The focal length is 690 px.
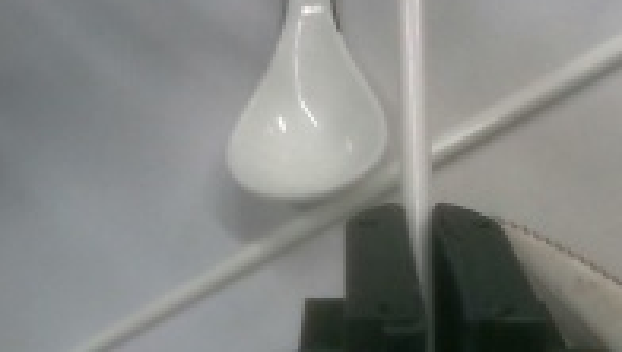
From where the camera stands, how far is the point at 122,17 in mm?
246

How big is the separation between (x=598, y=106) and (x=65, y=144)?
16.0cm

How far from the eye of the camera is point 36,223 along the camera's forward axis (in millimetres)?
203

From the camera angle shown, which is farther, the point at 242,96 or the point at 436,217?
the point at 242,96

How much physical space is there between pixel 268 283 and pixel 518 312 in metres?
0.112

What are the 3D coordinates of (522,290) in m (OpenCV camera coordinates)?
(0.024, 0.013, 0.078)

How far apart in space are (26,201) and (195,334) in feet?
0.233

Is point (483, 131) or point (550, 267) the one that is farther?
point (483, 131)

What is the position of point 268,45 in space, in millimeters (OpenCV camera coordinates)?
(-13, -42, 227)

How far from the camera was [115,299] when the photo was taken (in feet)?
0.605

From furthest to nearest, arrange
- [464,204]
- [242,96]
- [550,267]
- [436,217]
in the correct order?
[242,96], [464,204], [550,267], [436,217]

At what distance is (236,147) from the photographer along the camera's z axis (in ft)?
0.616

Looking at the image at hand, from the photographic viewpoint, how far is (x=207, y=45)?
0.232 metres

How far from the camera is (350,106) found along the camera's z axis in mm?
192

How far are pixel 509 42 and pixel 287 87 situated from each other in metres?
0.071

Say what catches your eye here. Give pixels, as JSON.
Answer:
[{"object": "white chopstick", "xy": [410, 71]}]

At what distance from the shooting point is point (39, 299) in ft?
0.618

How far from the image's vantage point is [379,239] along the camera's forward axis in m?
0.093
